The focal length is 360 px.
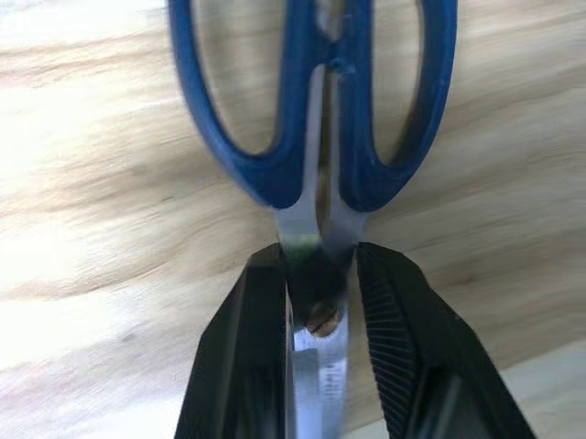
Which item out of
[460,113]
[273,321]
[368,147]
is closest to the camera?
[273,321]

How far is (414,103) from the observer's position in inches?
4.11

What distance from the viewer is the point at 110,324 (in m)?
0.103

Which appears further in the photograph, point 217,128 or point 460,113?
point 460,113

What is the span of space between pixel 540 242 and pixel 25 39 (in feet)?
0.539

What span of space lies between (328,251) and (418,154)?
0.120 ft

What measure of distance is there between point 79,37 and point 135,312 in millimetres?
77

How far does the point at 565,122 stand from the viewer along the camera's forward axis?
117mm

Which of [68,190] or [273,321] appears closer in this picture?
[273,321]

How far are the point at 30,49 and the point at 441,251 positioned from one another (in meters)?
0.129

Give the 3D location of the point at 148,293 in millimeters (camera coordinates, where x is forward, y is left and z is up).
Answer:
(103, 41, -21)

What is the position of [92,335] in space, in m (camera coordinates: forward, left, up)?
(0.102, 0.057, -0.033)

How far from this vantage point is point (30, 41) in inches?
3.66

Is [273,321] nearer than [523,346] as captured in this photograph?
Yes

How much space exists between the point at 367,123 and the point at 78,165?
0.255 ft

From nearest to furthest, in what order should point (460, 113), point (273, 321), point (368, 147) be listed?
point (273, 321), point (368, 147), point (460, 113)

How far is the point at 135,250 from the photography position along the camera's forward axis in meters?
0.102

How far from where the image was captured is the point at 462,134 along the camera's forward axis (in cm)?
11.1

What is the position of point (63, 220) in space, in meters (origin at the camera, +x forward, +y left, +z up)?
(0.098, 0.063, 0.000)

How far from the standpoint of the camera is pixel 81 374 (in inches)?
4.02

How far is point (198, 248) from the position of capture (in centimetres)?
10.4

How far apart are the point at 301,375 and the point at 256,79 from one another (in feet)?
0.268

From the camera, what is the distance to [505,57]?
0.370ft
